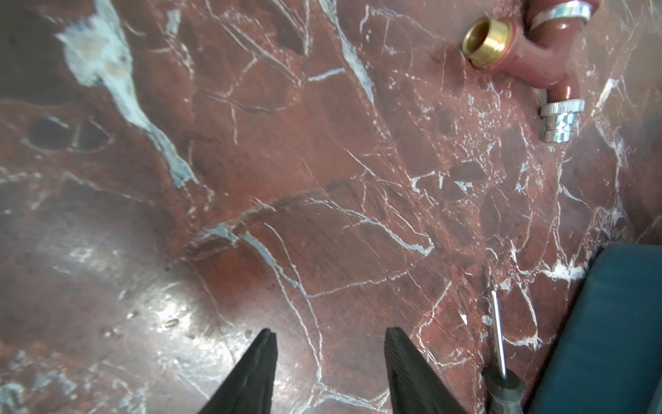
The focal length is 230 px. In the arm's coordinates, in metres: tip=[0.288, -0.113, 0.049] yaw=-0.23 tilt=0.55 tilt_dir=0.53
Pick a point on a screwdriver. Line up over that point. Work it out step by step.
Screwdriver: at (504, 384)
Going straight down, the gripper lands at: (303, 296)
Gap right in the picture ≈ 0.147 m
Gap up in the picture ≈ -0.084 m
Picture right, in the arm's axes = (cos(yaw), sin(yaw)) = (cos(-0.23), sin(-0.23)) = (0.974, -0.228)
Picture up, in the arm's axes = (-sin(yaw), cos(yaw)) = (0.228, 0.974)
Move = gap right · picture right + gap up · picture up = 0.147 · (0.974, -0.228) + (-0.084) · (0.228, 0.974) = (0.124, -0.115) m
New position = tip + move = (0.288, -0.113) + (0.124, -0.115) = (0.412, -0.228) m
Distance to move = √(0.124² + (-0.115)²) = 0.169 m
Lined up before the move (within 0.02 m)? 0.169 ≥ 0.02, so no
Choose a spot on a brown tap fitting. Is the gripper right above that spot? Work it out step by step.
Brown tap fitting: at (497, 48)
Going straight down, the gripper lands at: (303, 296)
Gap right in the picture ≈ 0.114 m
Gap up in the picture ≈ 0.132 m
Picture right, in the arm's axes = (cos(yaw), sin(yaw)) = (cos(-0.23), sin(-0.23)) = (0.974, -0.228)
Picture up, in the arm's axes = (-sin(yaw), cos(yaw)) = (0.228, 0.974)
Move = gap right · picture right + gap up · picture up = 0.114 · (0.974, -0.228) + 0.132 · (0.228, 0.974) = (0.141, 0.103) m
New position = tip + move = (0.288, -0.113) + (0.141, 0.103) = (0.429, -0.010) m
Distance to move = √(0.141² + 0.103²) = 0.175 m
Lined up (within 0.02 m)? 0.175 ≥ 0.02, so no
